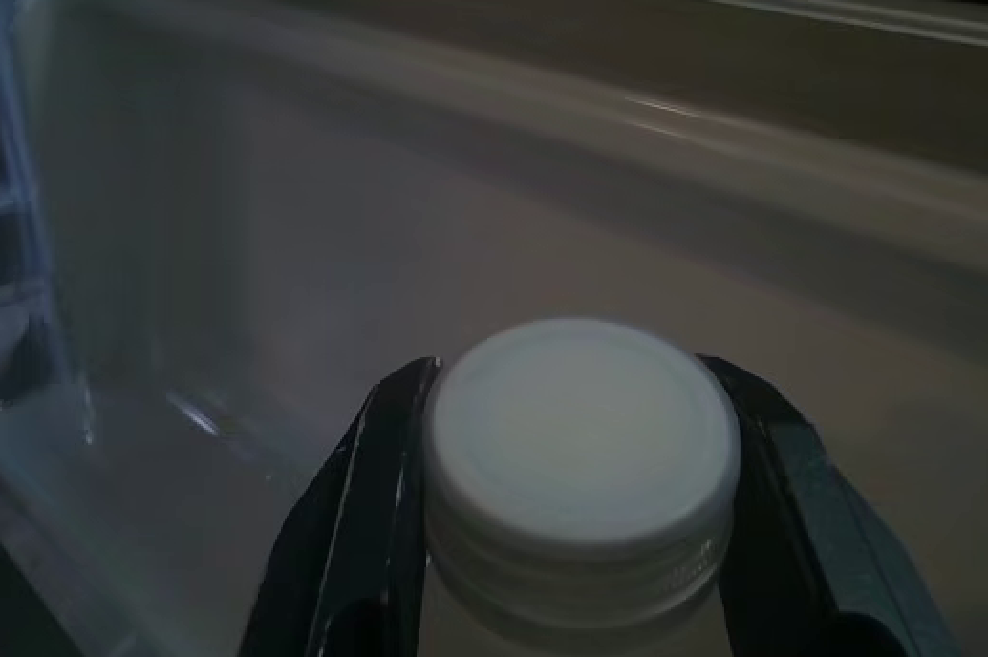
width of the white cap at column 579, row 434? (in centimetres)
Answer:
3.2 centimetres
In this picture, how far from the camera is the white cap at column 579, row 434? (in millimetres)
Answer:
83 millimetres
